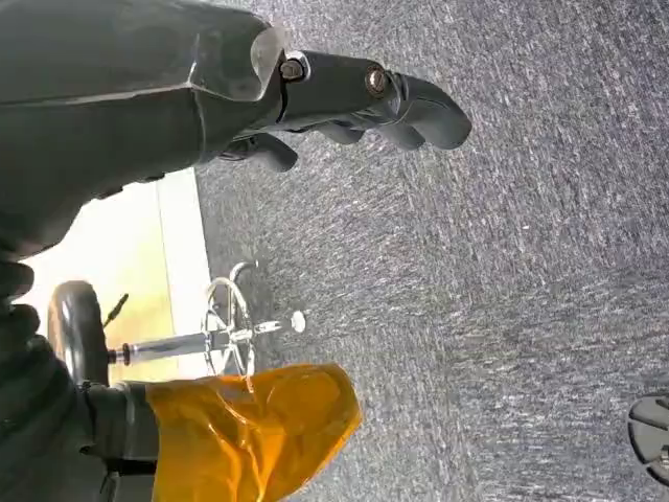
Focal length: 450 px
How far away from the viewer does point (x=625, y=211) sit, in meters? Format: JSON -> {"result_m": 0.524}
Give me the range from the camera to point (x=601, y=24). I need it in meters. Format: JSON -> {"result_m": 0.538}
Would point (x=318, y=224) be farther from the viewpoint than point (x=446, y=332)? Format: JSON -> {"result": true}
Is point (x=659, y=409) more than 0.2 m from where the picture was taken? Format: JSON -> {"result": true}
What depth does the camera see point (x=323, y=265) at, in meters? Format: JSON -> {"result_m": 1.001}
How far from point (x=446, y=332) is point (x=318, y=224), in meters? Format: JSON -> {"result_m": 0.399}
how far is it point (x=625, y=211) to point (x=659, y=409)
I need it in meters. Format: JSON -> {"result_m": 0.231}
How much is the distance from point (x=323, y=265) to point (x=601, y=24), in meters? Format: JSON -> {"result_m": 0.661}
